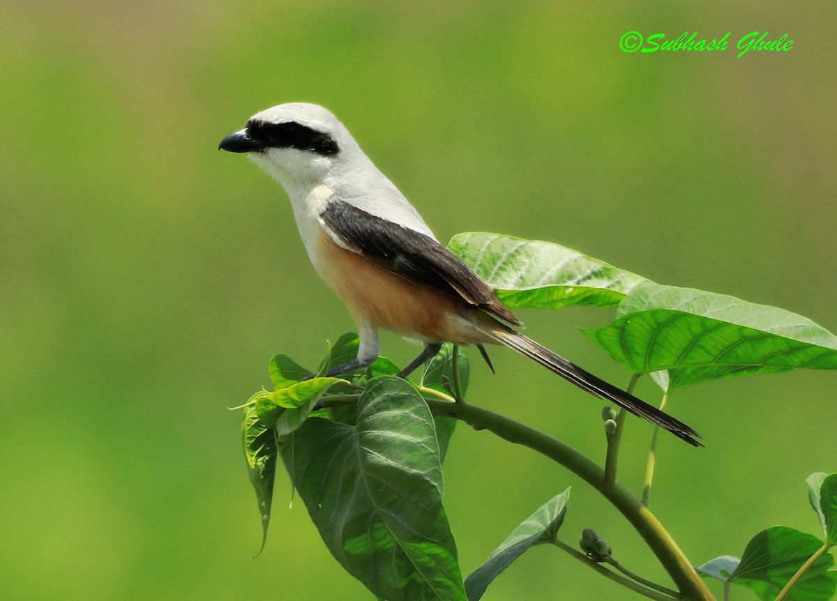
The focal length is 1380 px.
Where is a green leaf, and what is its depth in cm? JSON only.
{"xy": [541, 272], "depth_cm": 51.5}
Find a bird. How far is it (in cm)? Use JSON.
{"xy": [393, 253], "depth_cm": 61.1}
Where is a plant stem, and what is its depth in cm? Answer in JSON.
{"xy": [652, 457], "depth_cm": 48.8}
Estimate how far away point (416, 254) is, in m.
0.600
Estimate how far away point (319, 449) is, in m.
0.469
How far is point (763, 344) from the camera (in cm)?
43.2
